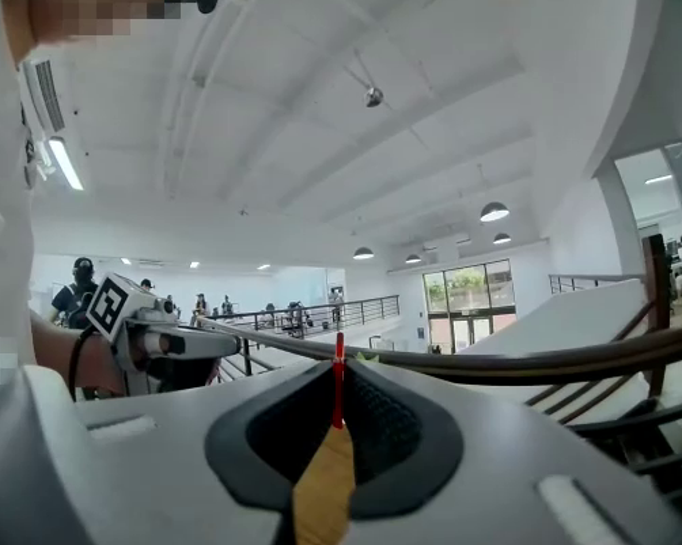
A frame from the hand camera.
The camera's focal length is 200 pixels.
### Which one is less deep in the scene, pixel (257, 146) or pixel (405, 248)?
pixel (257, 146)

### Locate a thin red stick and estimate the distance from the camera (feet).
(338, 382), 0.3 feet

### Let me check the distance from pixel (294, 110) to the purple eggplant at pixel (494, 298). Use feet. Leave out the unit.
Not in view.

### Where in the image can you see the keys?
No keys visible.

